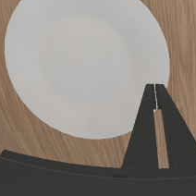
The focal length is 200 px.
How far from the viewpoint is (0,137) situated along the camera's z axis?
0.40 metres

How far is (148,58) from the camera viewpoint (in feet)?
0.74

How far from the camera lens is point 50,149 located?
370 millimetres

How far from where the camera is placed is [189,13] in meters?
0.20

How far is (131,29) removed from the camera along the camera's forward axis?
215 mm

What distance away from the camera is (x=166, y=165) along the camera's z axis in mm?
330

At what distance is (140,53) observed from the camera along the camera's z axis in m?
0.23
